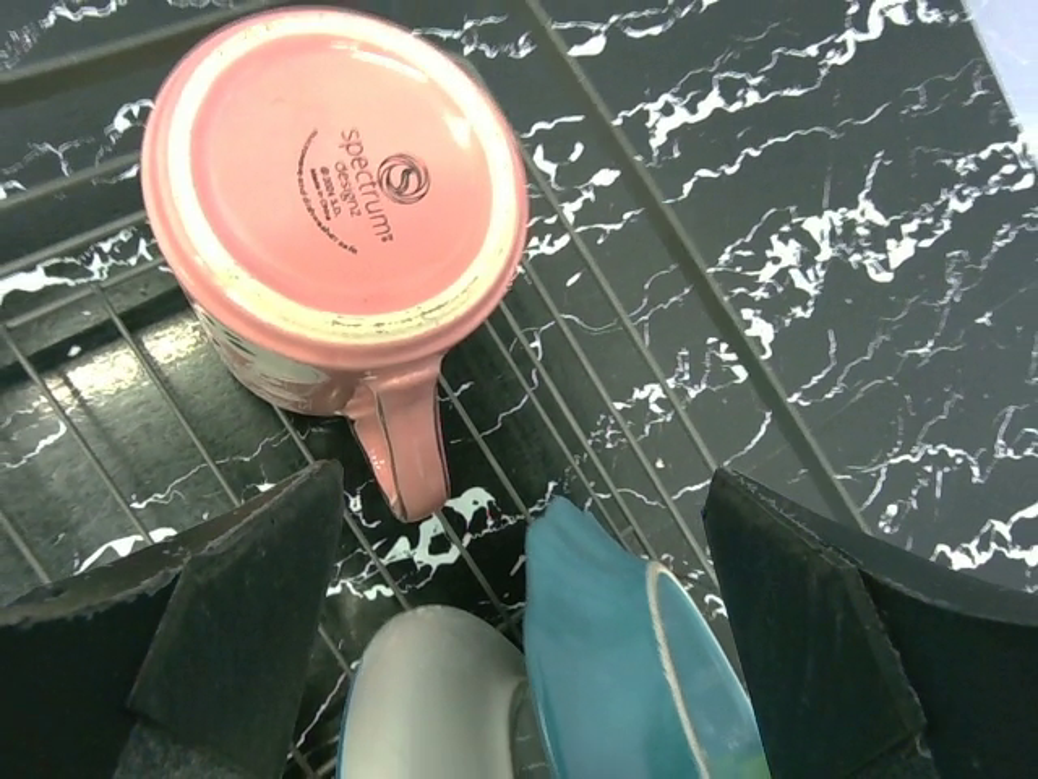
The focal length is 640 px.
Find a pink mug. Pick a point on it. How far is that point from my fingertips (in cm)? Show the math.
Where the fingertips would meet: pixel (517, 479), depth ≈ 14.9 cm
Pink mug: pixel (333, 179), depth ≈ 14.1 cm
Ahead = object depth - fingertip depth = 14.1 - 14.9 = -0.8 cm
Right of the fingertips ≈ -4.1 cm
Down from the fingertips ≈ -6.8 cm
Total distance = √(ahead² + right² + down²) = √((-0.8)² + (-4.1)² + (-6.8)²) = 8.0 cm
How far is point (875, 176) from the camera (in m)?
0.41
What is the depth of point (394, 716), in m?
0.14
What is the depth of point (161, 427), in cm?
24.5
